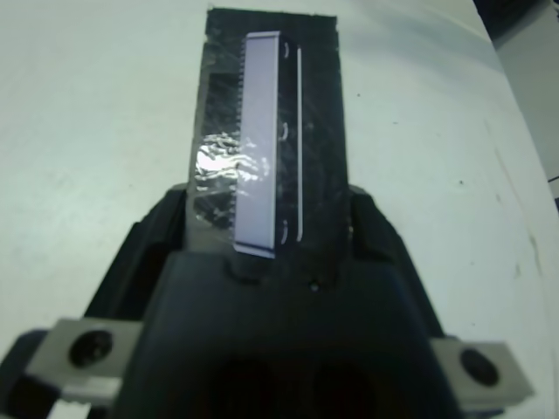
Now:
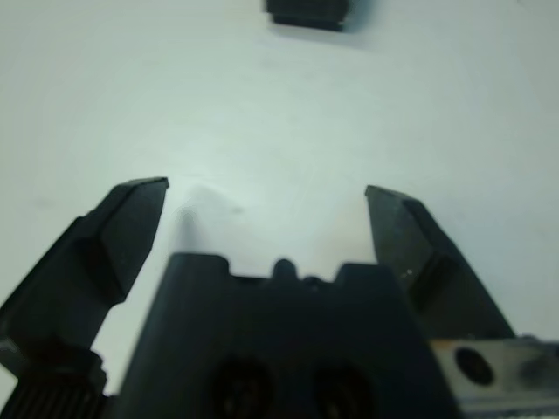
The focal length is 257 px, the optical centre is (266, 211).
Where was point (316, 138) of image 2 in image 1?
hidden
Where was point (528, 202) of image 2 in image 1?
hidden
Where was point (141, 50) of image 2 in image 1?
out of view
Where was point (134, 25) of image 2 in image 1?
out of view
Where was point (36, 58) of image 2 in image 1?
out of view
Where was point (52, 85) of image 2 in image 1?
out of view
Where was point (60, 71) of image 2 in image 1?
out of view
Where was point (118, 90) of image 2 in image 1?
out of view
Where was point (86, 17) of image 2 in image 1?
out of view
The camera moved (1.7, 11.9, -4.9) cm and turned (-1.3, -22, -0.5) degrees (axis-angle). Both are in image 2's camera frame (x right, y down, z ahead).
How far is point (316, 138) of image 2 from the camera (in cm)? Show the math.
In image 1: hidden, so can't triangulate
Estimated depth ≈ 17.0 cm
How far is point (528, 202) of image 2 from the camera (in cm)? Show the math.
In image 1: hidden, so can't triangulate
Estimated depth ≈ 15.2 cm
